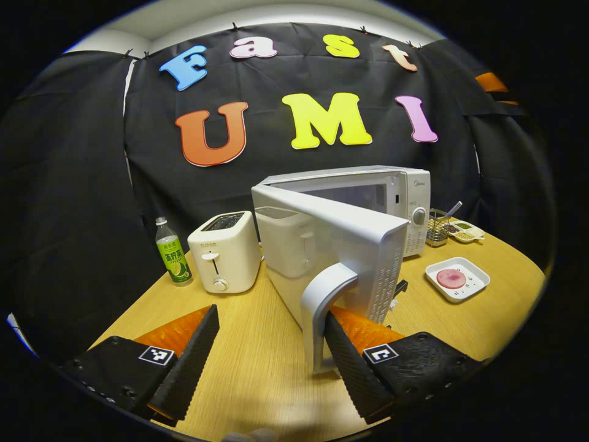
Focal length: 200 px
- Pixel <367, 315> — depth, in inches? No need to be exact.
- I'd say 5in.
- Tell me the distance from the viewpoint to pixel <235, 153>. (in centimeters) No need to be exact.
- Estimated at 67cm.
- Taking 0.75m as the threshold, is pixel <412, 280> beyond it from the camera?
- no
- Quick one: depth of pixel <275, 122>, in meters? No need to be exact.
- 0.67m from the camera.
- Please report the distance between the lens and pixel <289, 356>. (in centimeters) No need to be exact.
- About 22cm from the camera.
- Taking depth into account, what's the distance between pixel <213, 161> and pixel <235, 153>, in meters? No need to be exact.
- The distance is about 0.09m.
